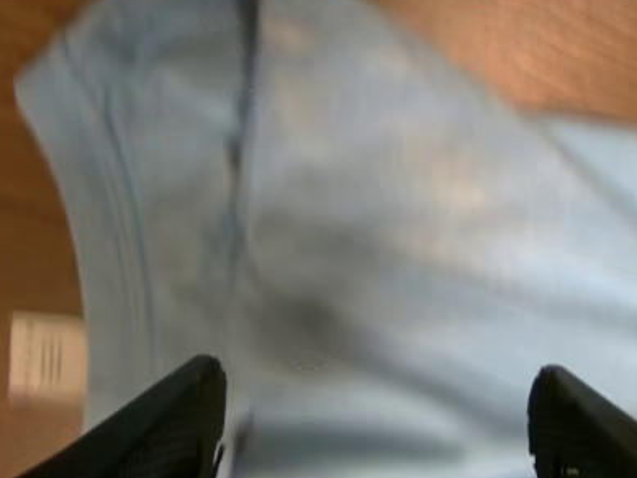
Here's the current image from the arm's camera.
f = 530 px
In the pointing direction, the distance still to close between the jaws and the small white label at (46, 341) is 5.6 cm.
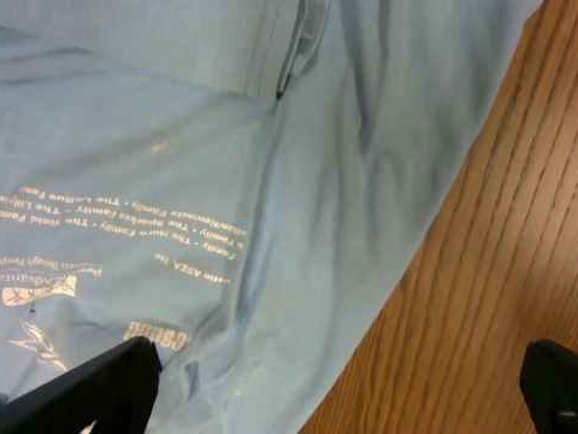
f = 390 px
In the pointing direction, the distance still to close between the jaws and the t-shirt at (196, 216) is 14.4 cm.
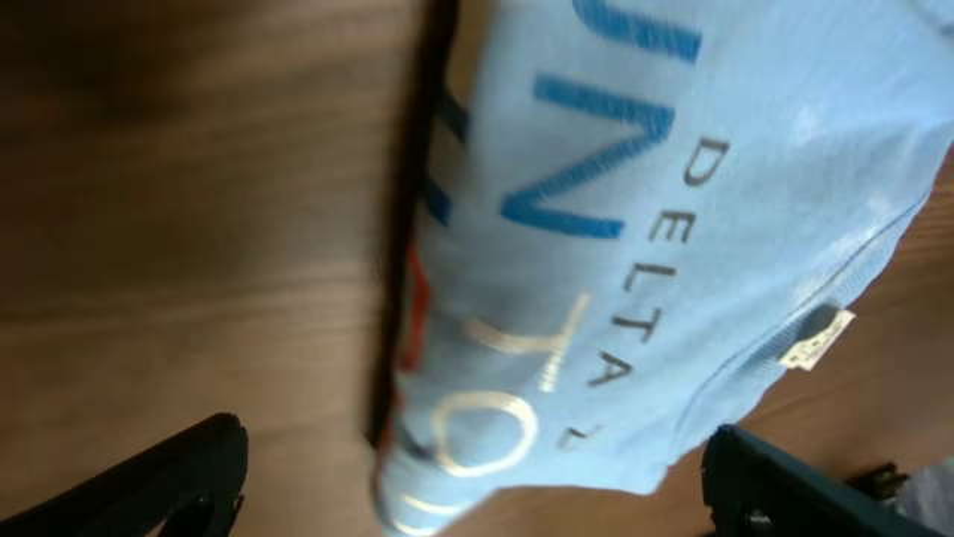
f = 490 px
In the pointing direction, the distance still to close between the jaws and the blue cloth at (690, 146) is 4.1 cm.
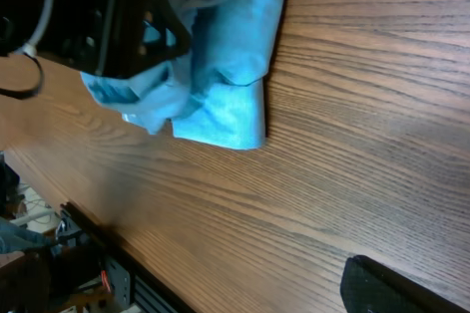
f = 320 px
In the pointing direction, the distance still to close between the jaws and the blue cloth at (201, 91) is 23.6 cm.
